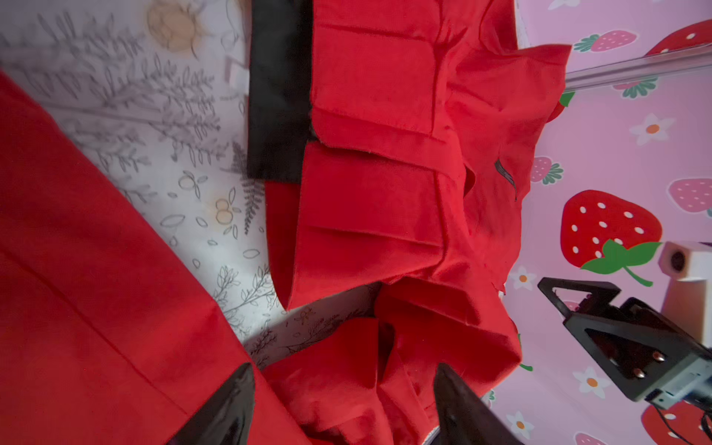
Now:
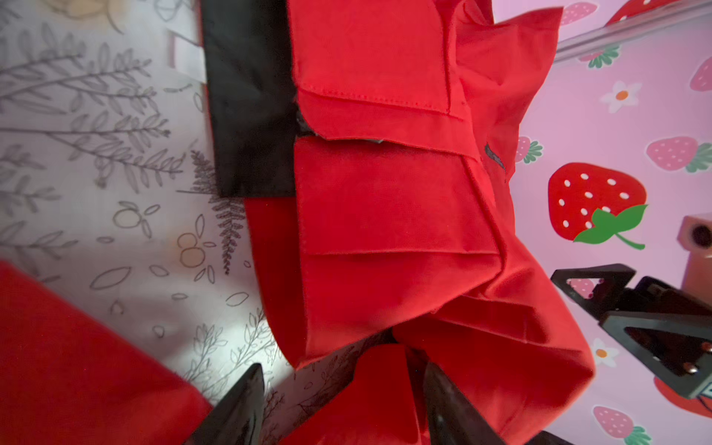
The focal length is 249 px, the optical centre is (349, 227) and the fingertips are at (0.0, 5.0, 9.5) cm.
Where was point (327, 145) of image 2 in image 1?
[329, 150]
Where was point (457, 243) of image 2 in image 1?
[411, 233]
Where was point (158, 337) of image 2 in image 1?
[195, 267]
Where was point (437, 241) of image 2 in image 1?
[395, 230]
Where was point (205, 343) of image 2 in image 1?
[225, 280]
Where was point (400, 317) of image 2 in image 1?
[362, 283]
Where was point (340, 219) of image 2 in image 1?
[329, 206]
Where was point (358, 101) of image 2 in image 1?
[357, 119]
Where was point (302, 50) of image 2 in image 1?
[319, 79]
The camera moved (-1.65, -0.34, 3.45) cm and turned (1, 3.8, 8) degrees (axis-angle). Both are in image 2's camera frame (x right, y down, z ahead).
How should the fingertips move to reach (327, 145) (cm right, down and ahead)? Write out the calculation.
Same point in image 1: (329, 150)
Lens distortion: small
Without the rotation = (329, 150) rotated by (-1, -3.8, -8) degrees = (302, 159)
Shift in x = 302 - 327 = -25 px
Pixels from centre = 302 - 349 = -47 px
Depth = (focal length · move right - pixels from centre · move ahead) / shift = (249 · (-1.65) - (-47) · 3.45) / (-25) = (-410.85 - (-162.15)) / (-25) = -248.7 / (-25) = 9.9 cm
Right of the camera ≈ -0.9 cm
Down from the camera ≈ -3.1 cm
From the fingertips = (right, down, depth) - fingertips = (-0.9, -3.1, 9.9) - (0.0, 5.0, 9.5) = (-0.9, -8.1, 0.4) cm
Is that point where the fingertips would close? no
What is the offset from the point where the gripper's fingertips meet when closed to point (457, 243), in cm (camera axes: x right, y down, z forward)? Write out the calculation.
Same point in image 1: (411, 233)
Lens distortion: small
Without the rotation = (411, 233) rotated by (-1, -3.8, -8) degrees = (394, 230)
Shift in x = 394 - 457 = -63 px
Pixels from centre = 394 - 349 = 45 px
Depth = (focal length · move right - pixels from centre · move ahead) / shift = (249 · (-1.65) - 45 · 3.45) / (-63) = (-410.85 - 155.25) / (-63) = -566.1 / (-63) = 9.0 cm
Right of the camera = (x - centre x) · depth / focal length = (457 - 349) · 9.0 / 249 = 3.9 cm
Down from the camera = (y - centre y) · depth / focal length = (243 - 227) · 9.0 / 249 = 0.6 cm
From the fingertips = (right, down, depth) - fingertips = (3.9, 0.6, 9.0) - (0.0, 5.0, 9.5) = (3.9, -4.4, -0.5) cm
Is that point where the fingertips would close? no
